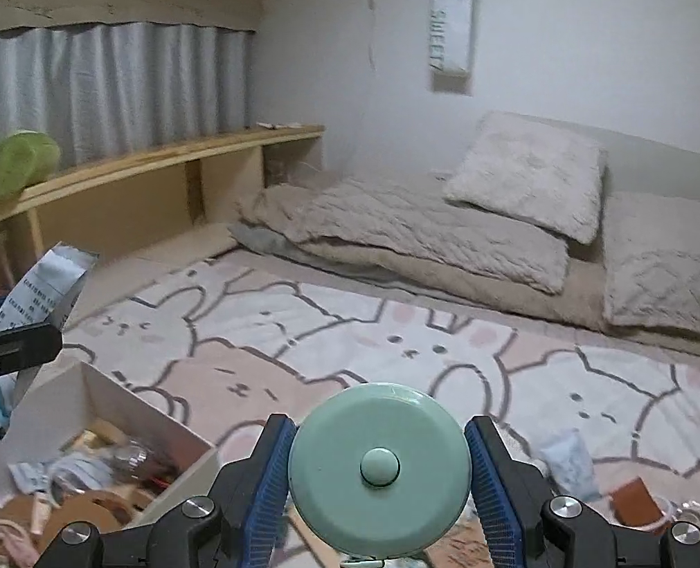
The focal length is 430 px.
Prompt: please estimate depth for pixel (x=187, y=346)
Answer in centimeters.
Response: The depth is 73 cm.

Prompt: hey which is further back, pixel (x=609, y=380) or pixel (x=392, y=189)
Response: The more distant is pixel (x=392, y=189).

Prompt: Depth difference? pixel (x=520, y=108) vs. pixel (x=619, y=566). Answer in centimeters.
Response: Something like 105 cm.

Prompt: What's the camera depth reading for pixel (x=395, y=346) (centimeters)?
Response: Roughly 76 cm.

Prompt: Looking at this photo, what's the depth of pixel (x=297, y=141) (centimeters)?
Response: It's roughly 146 cm from the lens.

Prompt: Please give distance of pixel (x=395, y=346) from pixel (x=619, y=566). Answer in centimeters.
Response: Roughly 71 cm in a straight line.

